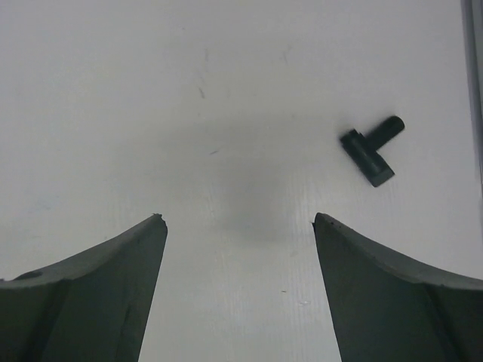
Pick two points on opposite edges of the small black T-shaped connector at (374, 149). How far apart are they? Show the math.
Physical size ≈ 6.4 cm
Edges: (356, 164), (404, 127)
Apparent size = √((404 − 356)² + (164 − 127)²) = 61 px
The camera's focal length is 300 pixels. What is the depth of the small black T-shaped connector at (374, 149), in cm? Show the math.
Distance from the camera = focal length × physical size ÷ apparent size = 300 × 6.4 ÷ 61 = 31.5 cm
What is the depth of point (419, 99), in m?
0.326
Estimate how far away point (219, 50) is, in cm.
33.6
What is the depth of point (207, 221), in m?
0.337
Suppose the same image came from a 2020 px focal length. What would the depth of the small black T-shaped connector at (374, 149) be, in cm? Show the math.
Distance from the camera = focal length × physical size ÷ apparent size = 2020 × 6.4 ÷ 61 = 211.9 cm
